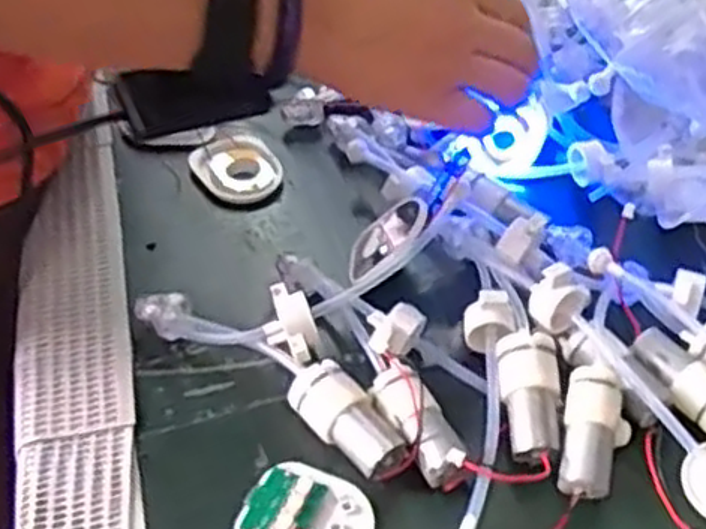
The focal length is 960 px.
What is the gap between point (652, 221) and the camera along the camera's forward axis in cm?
56.9

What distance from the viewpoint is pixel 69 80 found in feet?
1.771

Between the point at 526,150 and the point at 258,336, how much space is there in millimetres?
223

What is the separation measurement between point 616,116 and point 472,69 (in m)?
0.206

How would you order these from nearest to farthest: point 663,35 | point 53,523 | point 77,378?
point 53,523, point 77,378, point 663,35

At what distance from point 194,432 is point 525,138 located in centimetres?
27.8

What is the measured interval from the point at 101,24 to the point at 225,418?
196mm

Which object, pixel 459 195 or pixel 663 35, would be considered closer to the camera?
pixel 459 195

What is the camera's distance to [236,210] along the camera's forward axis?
59.5 cm

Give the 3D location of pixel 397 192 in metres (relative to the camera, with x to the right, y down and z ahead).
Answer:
(0.027, -0.043, 0.570)

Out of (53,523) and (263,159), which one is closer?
(53,523)

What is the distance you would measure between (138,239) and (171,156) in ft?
0.238

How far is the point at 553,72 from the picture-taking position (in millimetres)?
617

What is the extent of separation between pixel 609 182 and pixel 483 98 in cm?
14.1

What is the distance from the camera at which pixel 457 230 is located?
518 mm

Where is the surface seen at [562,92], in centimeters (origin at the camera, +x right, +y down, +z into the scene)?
(13.6, -11.2, 60.8)

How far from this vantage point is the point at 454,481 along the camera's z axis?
17.54 inches

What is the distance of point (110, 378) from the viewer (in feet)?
1.634

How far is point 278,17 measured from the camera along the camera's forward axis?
425 mm

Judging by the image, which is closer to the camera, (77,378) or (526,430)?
(526,430)

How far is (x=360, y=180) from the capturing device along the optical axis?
62.7 centimetres

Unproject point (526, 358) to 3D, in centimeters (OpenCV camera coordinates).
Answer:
(8.6, 4.7, 46.5)

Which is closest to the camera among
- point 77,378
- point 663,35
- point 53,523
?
point 53,523
